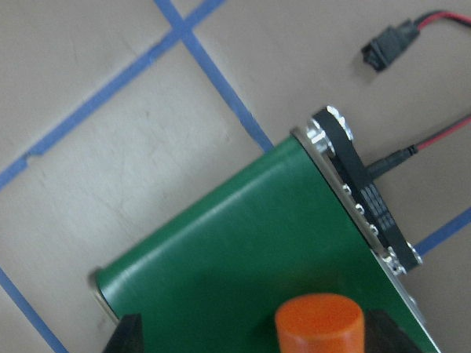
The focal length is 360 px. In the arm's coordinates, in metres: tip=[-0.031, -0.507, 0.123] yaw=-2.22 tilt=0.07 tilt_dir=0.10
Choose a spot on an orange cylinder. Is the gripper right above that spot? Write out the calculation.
Orange cylinder: at (319, 325)
Going straight down, the gripper lands at: (248, 279)
Gap right in the picture ≈ 0.036 m
Gap up in the picture ≈ -0.016 m
Picture right, in the arm's axes = (cos(yaw), sin(yaw)) = (cos(-2.22), sin(-2.22)) = (-0.605, -0.797)
Picture up, in the arm's axes = (-sin(yaw), cos(yaw)) = (0.797, -0.605)
Move = gap right * picture right + gap up * picture up = 0.036 * (-0.605, -0.797) + (-0.016) * (0.797, -0.605) = (-0.035, -0.019) m
Target = tip + move = (-0.031, -0.507) + (-0.035, -0.019) = (-0.066, -0.526) m
Length of the move = sqrt((-0.035)^2 + (-0.019)^2) = 0.040 m
Lined up (within 0.02 m)? 0.040 >= 0.02, so no
